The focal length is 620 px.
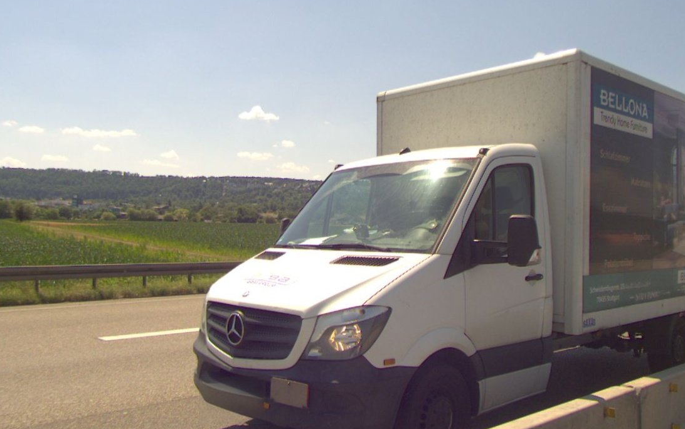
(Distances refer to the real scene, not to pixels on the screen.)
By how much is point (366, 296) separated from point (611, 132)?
2.80 metres

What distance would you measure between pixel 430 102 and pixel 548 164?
1.73 metres

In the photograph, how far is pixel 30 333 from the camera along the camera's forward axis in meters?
9.02

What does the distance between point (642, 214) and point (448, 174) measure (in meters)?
2.09

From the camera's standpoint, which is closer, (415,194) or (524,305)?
(524,305)

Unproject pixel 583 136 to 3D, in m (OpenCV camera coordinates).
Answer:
(2.00, -0.62, 5.37)

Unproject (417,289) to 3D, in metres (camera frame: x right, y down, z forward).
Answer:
(0.48, 0.47, 4.06)

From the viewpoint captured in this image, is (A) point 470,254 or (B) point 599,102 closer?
(A) point 470,254

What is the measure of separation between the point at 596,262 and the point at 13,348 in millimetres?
7015

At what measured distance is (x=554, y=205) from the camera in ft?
17.0

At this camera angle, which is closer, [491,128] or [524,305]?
[524,305]

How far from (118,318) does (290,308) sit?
292 inches

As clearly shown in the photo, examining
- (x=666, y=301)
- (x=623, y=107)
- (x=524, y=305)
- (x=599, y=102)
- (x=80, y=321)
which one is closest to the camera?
(x=524, y=305)

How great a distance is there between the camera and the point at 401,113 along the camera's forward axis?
6.92m

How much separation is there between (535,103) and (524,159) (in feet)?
3.08

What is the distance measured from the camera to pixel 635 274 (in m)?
5.83

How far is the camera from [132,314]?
36.8 ft

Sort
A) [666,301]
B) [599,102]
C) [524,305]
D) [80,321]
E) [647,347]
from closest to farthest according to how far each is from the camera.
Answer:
[524,305] < [599,102] < [666,301] < [647,347] < [80,321]

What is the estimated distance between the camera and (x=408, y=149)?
6852mm

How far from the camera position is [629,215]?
5.74m

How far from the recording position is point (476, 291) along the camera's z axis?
439 centimetres

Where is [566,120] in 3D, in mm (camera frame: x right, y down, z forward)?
(1910, -764, 5494)

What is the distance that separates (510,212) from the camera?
17.3 ft
